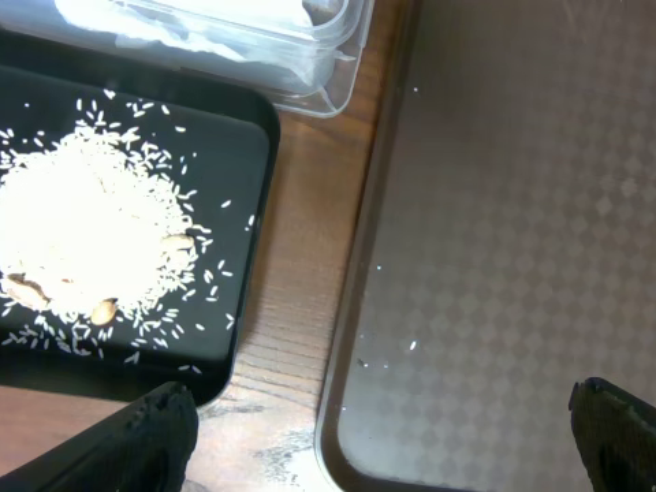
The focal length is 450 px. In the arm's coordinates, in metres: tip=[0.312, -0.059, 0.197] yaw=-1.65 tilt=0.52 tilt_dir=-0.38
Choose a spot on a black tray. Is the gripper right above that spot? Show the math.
Black tray: at (32, 74)
Spot straight below the gripper: (327, 309)
Offset right in the picture ≈ -0.184 m
Offset up in the picture ≈ 0.145 m
Picture right, in the arm's axes = (cos(yaw), sin(yaw)) = (cos(-1.65), sin(-1.65)) = (-0.079, -0.997)
Picture up, in the arm's axes = (-sin(yaw), cos(yaw)) = (0.997, -0.079)
Move = offset right × picture right + offset up × picture up = -0.184 × (-0.079, -0.997) + 0.145 × (0.997, -0.079) = (0.159, 0.172) m
Target = tip + move = (0.312, -0.059) + (0.159, 0.172) = (0.471, 0.113) m
Distance to move = √(0.159² + 0.172²) = 0.234 m
Lined up (within 0.02 m)? 0.234 ≥ 0.02, so no
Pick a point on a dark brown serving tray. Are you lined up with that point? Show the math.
Dark brown serving tray: at (524, 289)
Spot straight below the gripper: (327, 309)
Offset right in the picture ≈ 0.139 m
Offset up in the picture ≈ 0.014 m
Picture right, in the arm's axes = (cos(yaw), sin(yaw)) = (cos(-1.65), sin(-1.65)) = (-0.079, -0.997)
Picture up, in the arm's axes = (-sin(yaw), cos(yaw)) = (0.997, -0.079)
Move = offset right × picture right + offset up × picture up = 0.139 × (-0.079, -0.997) + 0.014 × (0.997, -0.079) = (0.003, -0.140) m
Target = tip + move = (0.312, -0.059) + (0.003, -0.140) = (0.315, -0.199) m
Distance to move = √(0.003² + (-0.140)²) = 0.140 m
Lined up (within 0.02 m)? 0.140 ≥ 0.02, so no
